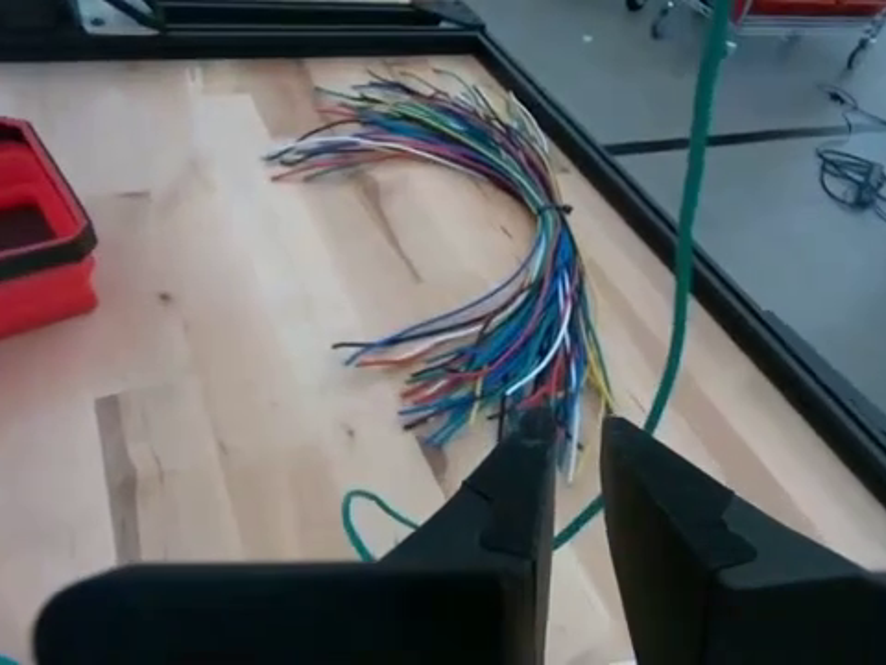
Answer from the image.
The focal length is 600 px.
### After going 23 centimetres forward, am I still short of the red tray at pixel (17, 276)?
nope

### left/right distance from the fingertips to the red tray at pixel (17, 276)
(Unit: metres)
0.236 metres to the left

